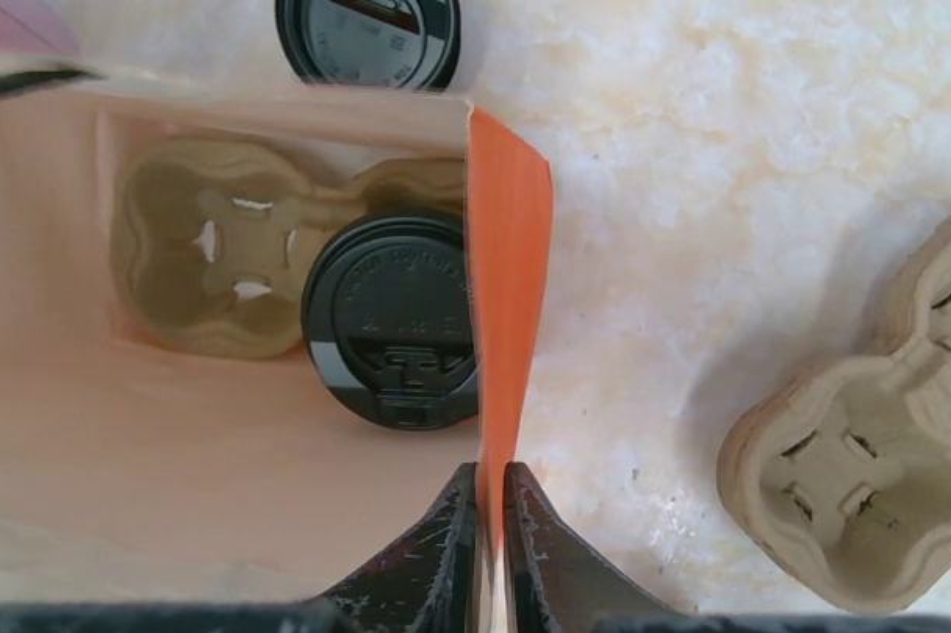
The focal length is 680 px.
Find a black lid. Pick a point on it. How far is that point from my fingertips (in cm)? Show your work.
Where the fingertips would meet: pixel (493, 473), depth: about 14.9 cm
Black lid: pixel (385, 319), depth: about 26.7 cm
Ahead = object depth - fingertip depth = 26.7 - 14.9 = 11.8 cm
Right of the fingertips: about -4.6 cm
Down from the fingertips: about -4.4 cm
Distance = sqrt(ahead^2 + right^2 + down^2) = sqrt(11.8^2 + (-4.6)^2 + (-4.4)^2) = 13.4 cm
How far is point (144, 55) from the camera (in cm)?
39.1
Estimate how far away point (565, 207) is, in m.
0.382
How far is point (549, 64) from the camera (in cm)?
38.5
